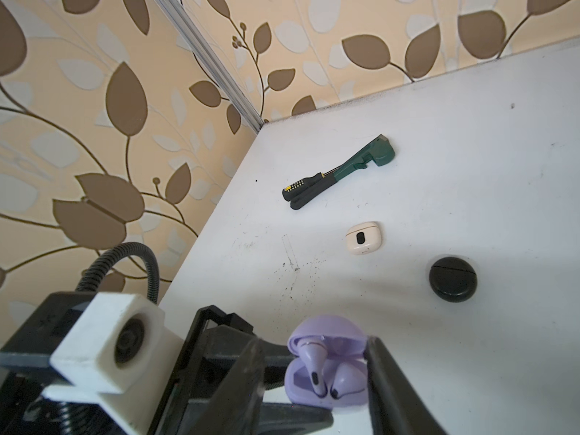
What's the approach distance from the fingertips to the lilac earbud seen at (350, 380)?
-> 1.5 cm
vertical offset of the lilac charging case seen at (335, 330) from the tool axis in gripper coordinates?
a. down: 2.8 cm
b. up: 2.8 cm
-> a. down: 2.8 cm
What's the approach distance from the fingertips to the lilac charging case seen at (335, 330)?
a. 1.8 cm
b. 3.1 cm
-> b. 3.1 cm
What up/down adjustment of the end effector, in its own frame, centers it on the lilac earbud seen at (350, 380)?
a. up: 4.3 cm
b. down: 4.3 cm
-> b. down: 4.3 cm
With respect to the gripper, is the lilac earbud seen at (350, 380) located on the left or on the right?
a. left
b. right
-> b. right
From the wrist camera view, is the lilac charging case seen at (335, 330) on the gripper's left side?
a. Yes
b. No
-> b. No
